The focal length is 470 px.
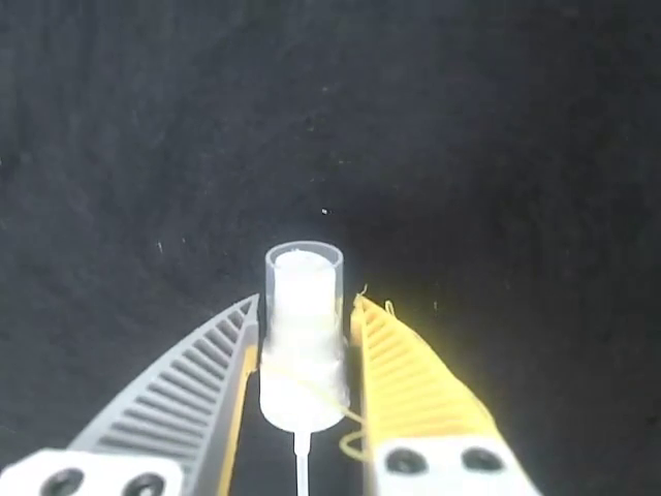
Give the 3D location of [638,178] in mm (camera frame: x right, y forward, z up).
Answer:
(87, 129, 18)

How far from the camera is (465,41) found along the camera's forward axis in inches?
4.49

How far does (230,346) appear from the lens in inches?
4.15

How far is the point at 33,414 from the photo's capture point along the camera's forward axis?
0.157m

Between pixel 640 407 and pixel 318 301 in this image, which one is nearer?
pixel 318 301

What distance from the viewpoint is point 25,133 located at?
118mm

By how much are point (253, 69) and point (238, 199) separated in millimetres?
33

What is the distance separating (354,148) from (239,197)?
0.033m

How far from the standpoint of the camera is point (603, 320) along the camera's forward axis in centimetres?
14.5

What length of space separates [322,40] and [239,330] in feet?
0.235

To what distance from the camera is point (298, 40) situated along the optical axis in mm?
112

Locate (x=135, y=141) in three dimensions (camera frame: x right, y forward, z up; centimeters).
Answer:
(-4.6, 12.0, 2.6)

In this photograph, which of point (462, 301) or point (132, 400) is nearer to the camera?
point (132, 400)

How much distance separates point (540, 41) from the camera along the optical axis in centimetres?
11.5

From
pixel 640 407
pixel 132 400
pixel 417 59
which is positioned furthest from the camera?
pixel 640 407

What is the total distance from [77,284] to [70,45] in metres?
0.065

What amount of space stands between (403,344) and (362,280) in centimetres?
3.3

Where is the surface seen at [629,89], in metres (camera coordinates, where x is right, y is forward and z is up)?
(0.079, 0.119, 0.039)

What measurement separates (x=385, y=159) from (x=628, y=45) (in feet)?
0.212

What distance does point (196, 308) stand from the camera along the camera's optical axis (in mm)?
141

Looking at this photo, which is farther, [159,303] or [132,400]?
[159,303]

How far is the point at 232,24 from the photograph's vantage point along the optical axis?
109 mm

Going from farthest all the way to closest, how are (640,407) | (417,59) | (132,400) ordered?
(640,407), (417,59), (132,400)
